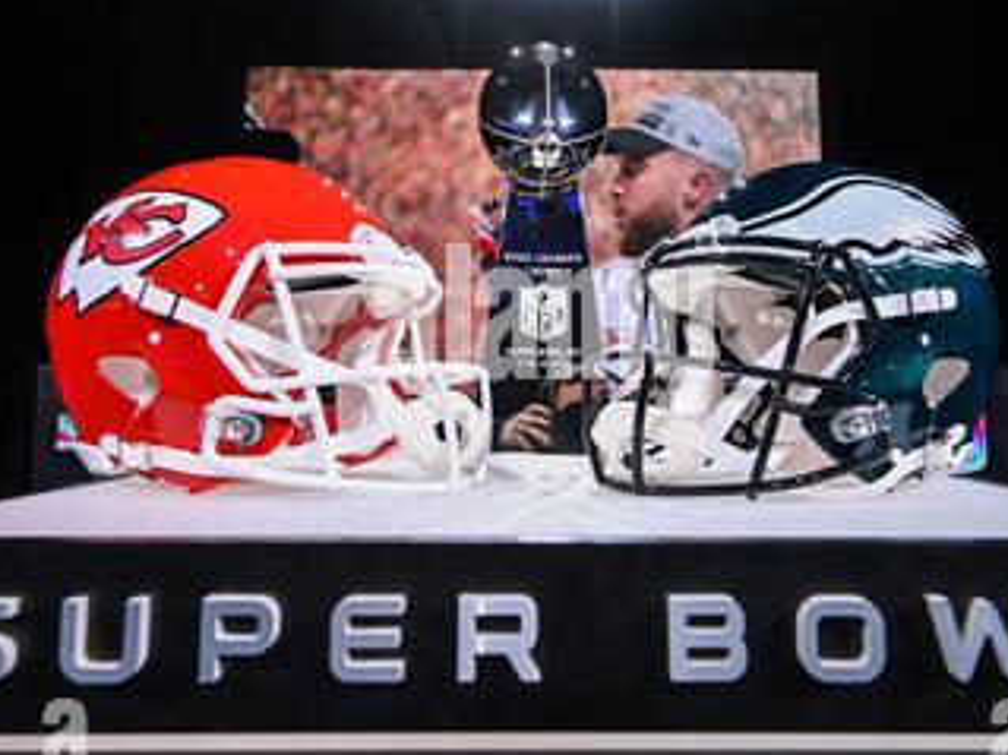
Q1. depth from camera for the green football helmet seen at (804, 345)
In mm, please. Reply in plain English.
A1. Looking through the camera, the green football helmet seen at (804, 345) is about 1059 mm away.

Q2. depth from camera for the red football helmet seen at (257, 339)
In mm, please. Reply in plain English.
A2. Looking through the camera, the red football helmet seen at (257, 339) is about 1037 mm away.

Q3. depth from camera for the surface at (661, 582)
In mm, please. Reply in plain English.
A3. Looking through the camera, the surface at (661, 582) is about 823 mm away.

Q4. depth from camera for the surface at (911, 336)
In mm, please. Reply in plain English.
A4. Looking through the camera, the surface at (911, 336) is about 1050 mm away.

